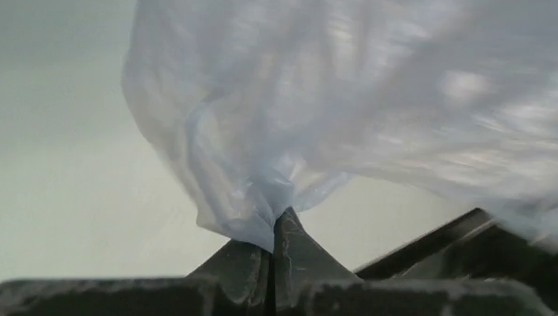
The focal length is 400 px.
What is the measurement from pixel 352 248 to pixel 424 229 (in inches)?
4.05

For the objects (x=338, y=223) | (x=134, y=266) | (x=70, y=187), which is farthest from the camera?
(x=338, y=223)

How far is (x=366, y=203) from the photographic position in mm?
349

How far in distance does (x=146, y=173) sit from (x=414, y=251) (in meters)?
0.30

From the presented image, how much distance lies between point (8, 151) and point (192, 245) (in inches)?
4.72

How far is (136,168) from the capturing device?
228 millimetres

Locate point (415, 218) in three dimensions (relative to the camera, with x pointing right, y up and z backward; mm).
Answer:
(138, -61, -400)

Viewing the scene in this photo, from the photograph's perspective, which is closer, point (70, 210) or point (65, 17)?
point (65, 17)

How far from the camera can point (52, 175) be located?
20.4 cm

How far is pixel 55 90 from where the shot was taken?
19.4 centimetres

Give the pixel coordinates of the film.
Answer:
(402, 67)

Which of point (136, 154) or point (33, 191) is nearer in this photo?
point (33, 191)

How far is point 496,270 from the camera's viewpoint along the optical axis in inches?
19.49

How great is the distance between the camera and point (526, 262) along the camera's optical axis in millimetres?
465

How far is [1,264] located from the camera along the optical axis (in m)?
0.20

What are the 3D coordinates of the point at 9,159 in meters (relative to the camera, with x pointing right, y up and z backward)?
(-0.131, -0.001, -0.192)

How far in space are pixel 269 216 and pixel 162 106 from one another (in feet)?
0.38

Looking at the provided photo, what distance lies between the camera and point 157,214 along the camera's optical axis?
0.24m
